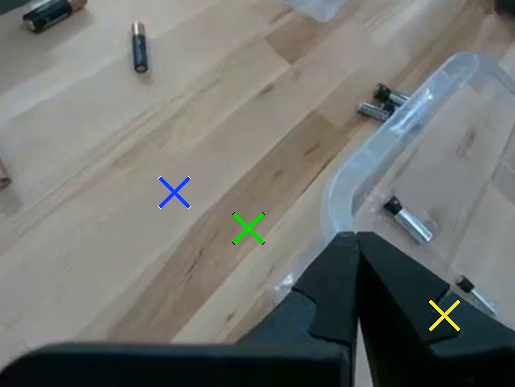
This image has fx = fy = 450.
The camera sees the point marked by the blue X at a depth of 33.9 centimeters.
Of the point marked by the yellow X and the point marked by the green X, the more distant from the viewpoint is the point marked by the green X.
